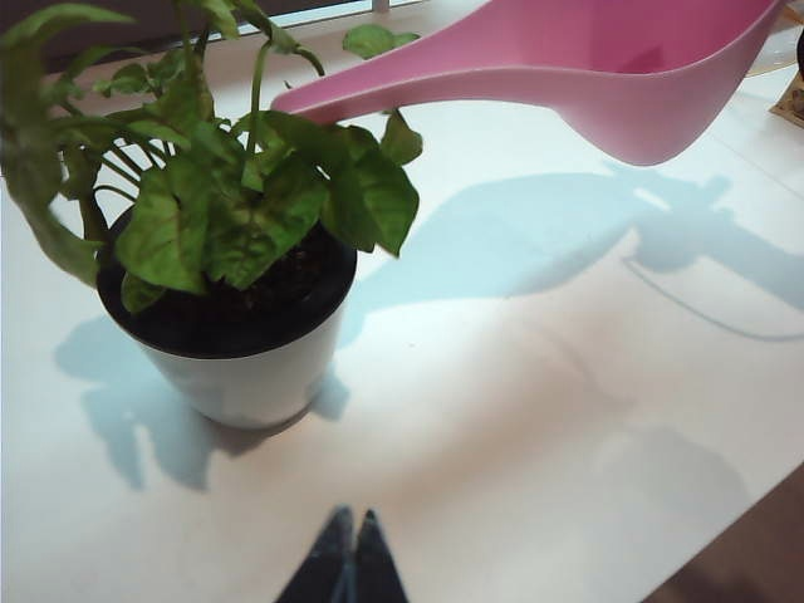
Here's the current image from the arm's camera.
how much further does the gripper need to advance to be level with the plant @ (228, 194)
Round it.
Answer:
Approximately 15 centimetres
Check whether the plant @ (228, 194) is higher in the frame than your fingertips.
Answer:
Yes
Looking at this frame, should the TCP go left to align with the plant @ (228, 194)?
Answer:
Yes
